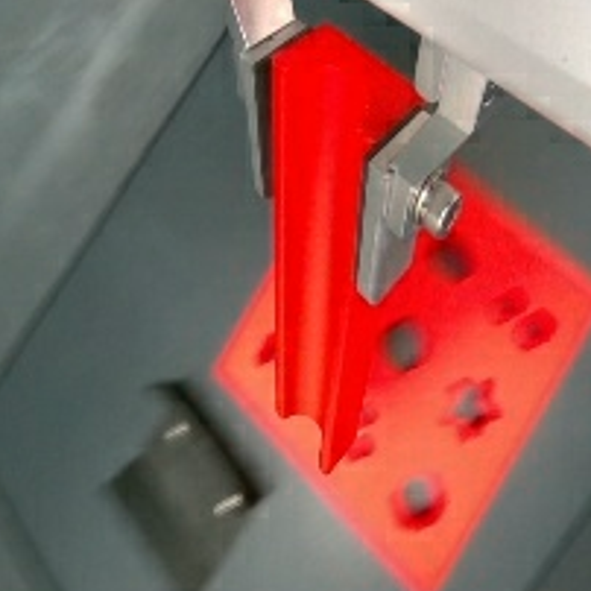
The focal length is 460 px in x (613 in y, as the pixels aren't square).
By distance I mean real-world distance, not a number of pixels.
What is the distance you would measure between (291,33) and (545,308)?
0.31 metres

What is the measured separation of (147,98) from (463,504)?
1.391 feet

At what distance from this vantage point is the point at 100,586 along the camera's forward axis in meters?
0.47

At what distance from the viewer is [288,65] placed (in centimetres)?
13.1

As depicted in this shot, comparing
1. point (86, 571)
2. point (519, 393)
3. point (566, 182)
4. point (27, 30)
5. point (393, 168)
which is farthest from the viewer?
point (86, 571)

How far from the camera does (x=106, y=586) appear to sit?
18.65 inches

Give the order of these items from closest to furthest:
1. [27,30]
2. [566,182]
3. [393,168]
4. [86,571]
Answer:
[393,168], [566,182], [27,30], [86,571]

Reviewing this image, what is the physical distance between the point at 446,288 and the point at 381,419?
98 millimetres

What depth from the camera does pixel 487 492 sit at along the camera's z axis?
35.5 cm

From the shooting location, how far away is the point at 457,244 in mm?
386

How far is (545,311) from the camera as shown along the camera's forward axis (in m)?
0.36

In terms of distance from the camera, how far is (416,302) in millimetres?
380

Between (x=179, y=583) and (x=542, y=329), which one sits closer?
(x=542, y=329)

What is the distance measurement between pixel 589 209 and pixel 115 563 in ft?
1.74

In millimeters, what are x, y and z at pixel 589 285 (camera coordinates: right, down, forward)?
(233, -6, 352)

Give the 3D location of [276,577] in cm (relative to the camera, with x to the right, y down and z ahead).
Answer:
(-1.8, 20.5, 43.5)

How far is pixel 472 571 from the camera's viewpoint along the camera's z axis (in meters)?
0.40

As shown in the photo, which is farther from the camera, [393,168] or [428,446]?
[428,446]

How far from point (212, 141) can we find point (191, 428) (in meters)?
0.23

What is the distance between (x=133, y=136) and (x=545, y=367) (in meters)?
0.43

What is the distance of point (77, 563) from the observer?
1.586 feet

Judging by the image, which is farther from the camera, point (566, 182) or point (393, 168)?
point (566, 182)

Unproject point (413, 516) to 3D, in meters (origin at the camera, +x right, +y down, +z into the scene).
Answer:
(0.101, 0.141, 0.383)
